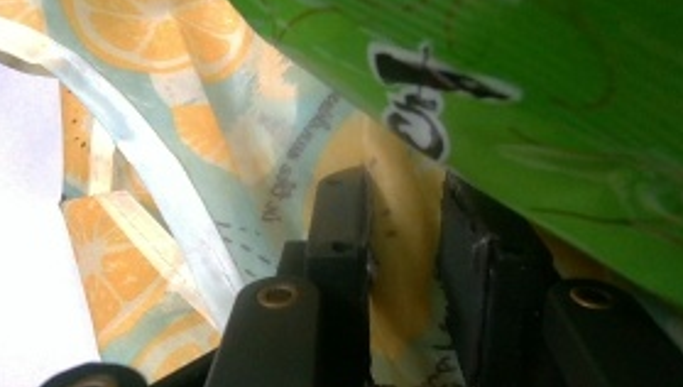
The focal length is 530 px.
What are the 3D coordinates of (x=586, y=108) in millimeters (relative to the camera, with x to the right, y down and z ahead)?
(23, -8, 50)

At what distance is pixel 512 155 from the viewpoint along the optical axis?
61 millimetres

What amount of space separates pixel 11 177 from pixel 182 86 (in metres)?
0.094

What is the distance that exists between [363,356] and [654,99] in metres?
0.053

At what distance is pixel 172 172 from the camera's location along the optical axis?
0.093 m

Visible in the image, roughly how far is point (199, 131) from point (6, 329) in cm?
9.0

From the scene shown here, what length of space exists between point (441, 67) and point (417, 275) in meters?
0.048

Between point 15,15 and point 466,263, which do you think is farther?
point 15,15

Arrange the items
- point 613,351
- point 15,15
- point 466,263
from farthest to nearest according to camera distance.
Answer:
point 15,15 → point 466,263 → point 613,351

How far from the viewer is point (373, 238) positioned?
0.095m

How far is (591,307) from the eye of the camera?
0.227 feet

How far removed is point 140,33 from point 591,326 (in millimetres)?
111

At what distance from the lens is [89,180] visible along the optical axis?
0.139m

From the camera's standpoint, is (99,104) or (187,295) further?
(187,295)

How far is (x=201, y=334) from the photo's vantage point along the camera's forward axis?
11.6 centimetres

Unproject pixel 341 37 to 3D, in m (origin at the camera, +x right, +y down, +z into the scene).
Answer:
(0.000, -0.018, 0.063)

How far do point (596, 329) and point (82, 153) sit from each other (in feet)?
0.424

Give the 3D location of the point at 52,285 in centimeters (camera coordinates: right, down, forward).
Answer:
(-8.7, 2.8, 16.1)

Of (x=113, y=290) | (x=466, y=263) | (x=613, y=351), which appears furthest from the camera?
(x=113, y=290)

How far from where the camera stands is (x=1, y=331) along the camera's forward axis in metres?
0.156

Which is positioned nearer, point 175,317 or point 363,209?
point 363,209

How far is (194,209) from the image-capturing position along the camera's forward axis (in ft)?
0.304

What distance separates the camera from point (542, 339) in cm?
7.4
